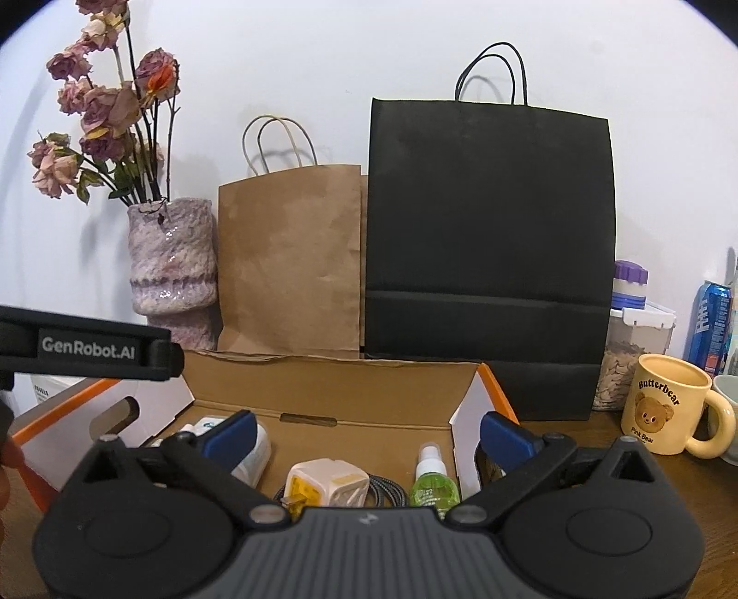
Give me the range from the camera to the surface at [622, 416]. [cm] 29.3 cm.
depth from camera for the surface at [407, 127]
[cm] 29.0 cm.
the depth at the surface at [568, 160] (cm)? 26.1 cm.
